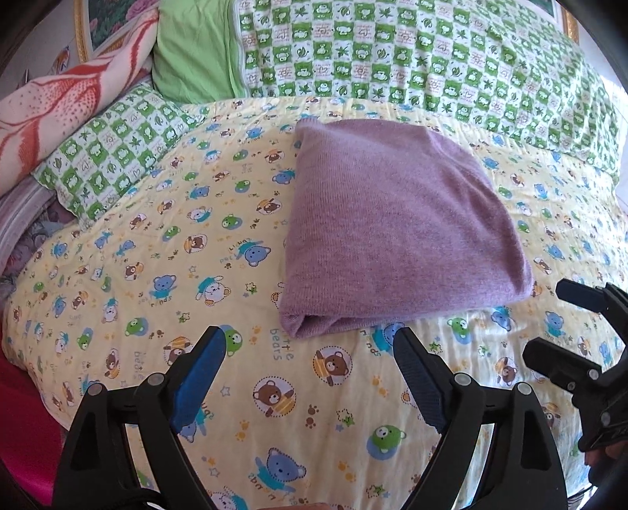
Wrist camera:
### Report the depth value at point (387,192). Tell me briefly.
21.9 centimeters from the camera.

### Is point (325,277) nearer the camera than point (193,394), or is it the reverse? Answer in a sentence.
Point (193,394) is closest.

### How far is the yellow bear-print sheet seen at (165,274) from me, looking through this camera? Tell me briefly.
Approximately 26.6 centimeters.

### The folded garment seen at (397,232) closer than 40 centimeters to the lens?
yes

